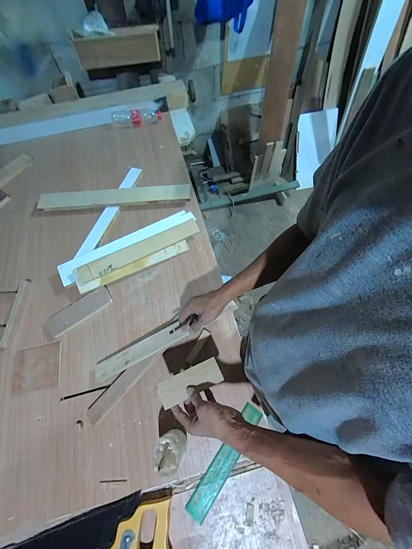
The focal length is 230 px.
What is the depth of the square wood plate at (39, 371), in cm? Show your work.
Endpoints: (60, 341), (12, 394)
True size ≈ 19.8 cm
Size in the image = √((60 - 12)² + (394 - 341)²) = 72 px
Distance = focal length · true size / size in the image = 230 · 19.8 / 72 = 63.2 cm
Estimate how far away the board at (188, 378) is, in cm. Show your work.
Endpoints: (160, 398), (220, 370)
True size ≈ 14.4 cm
Size in the image = √((220 - 160)² + (398 - 370)²) = 66 px
Distance = focal length · true size / size in the image = 230 · 14.4 / 66 = 50.2 cm
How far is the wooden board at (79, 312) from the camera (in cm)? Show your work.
Endpoints: (46, 332), (109, 292)
True size ≈ 22.4 cm
Size in the image = √((109 - 46)² + (332 - 292)²) = 75 px
Distance = focal length · true size / size in the image = 230 · 22.4 / 75 = 68.7 cm
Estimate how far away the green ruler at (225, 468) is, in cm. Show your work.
Endpoints: (255, 406), (192, 518)
True size ≈ 30.1 cm
Size in the image = √((255 - 192)² + (518 - 406)²) = 129 px
Distance = focal length · true size / size in the image = 230 · 30.1 / 129 = 53.7 cm
